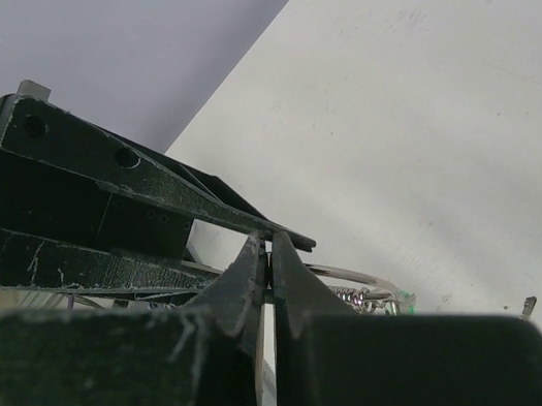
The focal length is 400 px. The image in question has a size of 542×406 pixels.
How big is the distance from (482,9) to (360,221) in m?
0.312

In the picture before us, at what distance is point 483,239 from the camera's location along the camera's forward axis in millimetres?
406

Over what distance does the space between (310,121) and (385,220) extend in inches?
7.98

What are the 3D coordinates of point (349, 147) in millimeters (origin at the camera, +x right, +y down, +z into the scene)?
(106, -76, 541)

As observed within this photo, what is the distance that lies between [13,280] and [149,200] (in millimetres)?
53

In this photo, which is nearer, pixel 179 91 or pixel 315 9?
pixel 315 9

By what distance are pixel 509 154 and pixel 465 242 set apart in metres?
0.106

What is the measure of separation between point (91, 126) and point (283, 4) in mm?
748

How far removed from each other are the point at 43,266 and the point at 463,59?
20.18 inches

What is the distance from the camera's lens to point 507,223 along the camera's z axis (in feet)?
1.307

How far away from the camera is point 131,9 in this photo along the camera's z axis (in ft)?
2.167

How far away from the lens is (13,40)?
0.602 meters

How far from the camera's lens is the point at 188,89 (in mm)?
795

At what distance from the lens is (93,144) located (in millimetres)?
150

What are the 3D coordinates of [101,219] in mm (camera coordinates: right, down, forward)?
(-69, 7, 163)

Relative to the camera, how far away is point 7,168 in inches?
5.71

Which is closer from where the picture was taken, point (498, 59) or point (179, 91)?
point (498, 59)

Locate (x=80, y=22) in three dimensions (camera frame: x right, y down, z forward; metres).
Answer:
(-0.305, -0.289, 0.632)

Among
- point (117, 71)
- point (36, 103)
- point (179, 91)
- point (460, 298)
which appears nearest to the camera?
point (36, 103)

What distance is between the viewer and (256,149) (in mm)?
640

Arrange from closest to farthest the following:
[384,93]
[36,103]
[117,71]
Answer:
[36,103] → [384,93] → [117,71]

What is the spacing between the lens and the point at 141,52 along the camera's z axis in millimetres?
708
